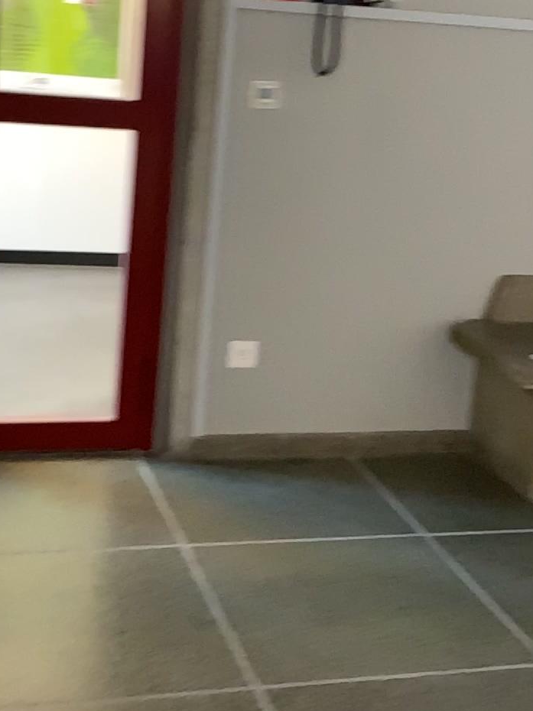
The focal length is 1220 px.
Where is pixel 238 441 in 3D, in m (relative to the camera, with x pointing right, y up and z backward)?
(-0.09, -0.27, -3.91)

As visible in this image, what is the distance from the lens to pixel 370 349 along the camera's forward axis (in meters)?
3.97

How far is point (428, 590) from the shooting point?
3119 millimetres

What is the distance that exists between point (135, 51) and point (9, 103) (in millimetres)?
394

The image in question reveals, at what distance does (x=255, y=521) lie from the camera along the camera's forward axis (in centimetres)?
347

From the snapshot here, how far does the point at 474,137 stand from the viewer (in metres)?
3.86

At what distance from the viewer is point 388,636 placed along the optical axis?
9.43 feet

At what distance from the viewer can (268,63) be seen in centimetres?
360

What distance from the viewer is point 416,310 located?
3.98 m

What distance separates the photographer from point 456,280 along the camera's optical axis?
3984 mm

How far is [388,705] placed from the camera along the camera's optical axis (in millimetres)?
2593

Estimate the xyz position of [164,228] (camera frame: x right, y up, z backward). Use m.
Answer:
(-0.31, 0.38, -3.65)

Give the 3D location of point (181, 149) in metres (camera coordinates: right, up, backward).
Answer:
(-0.25, 0.61, -3.61)
